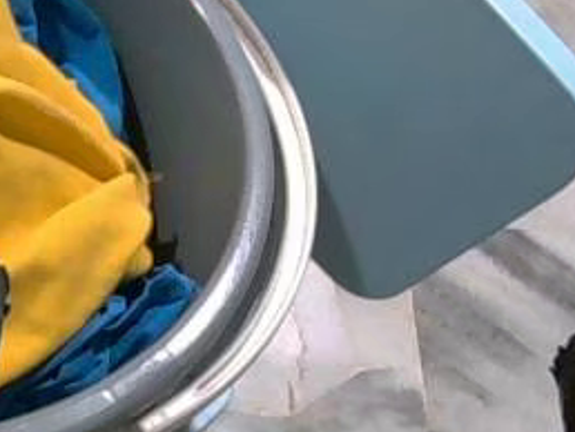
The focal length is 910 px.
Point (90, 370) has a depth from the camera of thirty-two centimetres.
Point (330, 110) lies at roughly forty-eight centimetres from the camera.
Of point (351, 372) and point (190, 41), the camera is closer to point (190, 41).
